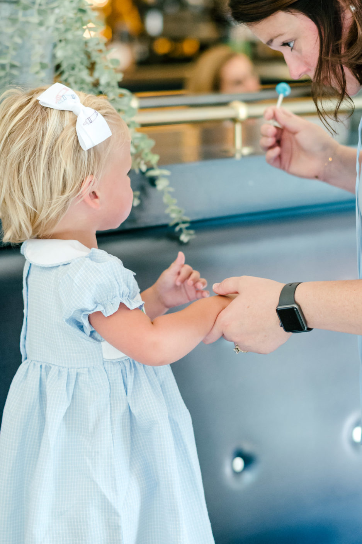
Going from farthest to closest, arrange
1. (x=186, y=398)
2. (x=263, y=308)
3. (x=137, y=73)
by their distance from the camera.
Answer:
(x=137, y=73) → (x=186, y=398) → (x=263, y=308)

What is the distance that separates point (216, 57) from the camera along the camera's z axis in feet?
11.3

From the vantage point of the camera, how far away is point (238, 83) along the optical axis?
339cm

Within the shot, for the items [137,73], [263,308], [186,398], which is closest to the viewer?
[263,308]

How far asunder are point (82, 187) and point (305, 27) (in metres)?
0.34

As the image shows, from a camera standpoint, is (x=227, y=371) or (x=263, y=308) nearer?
(x=263, y=308)

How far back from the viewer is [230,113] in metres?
1.67

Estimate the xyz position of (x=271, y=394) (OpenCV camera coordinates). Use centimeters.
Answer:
(15, 20, 152)

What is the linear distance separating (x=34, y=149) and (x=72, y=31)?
0.38 meters

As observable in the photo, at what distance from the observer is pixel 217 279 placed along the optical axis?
1.44 meters

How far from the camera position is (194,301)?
1.24 m

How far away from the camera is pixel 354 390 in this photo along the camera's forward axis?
164 centimetres

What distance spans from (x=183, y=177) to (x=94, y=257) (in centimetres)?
41

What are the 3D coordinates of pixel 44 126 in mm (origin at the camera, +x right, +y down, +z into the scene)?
(-170, -182, 1114)

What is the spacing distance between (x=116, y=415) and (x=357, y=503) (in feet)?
2.27

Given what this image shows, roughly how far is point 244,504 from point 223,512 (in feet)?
0.15

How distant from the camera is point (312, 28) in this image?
1.07 meters

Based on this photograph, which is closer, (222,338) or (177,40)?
(222,338)

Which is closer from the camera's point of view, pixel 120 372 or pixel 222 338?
pixel 120 372

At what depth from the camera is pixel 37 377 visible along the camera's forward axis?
1.16 meters

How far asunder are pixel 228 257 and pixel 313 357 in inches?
10.0

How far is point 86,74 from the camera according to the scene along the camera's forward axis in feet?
4.74

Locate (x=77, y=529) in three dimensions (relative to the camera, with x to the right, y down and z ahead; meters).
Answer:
(-0.13, 0.32, 1.15)
